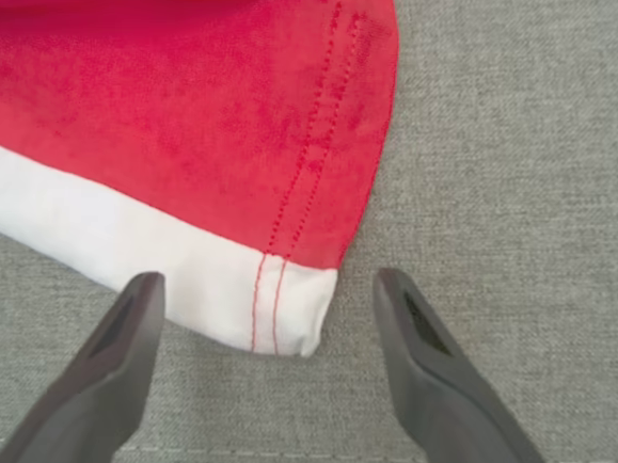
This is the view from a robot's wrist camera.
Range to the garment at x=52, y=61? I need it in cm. ~14.0 cm.
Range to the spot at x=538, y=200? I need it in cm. ~12.3 cm.
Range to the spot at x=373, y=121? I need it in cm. ~13.1 cm.
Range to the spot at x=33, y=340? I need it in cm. ~13.6 cm.
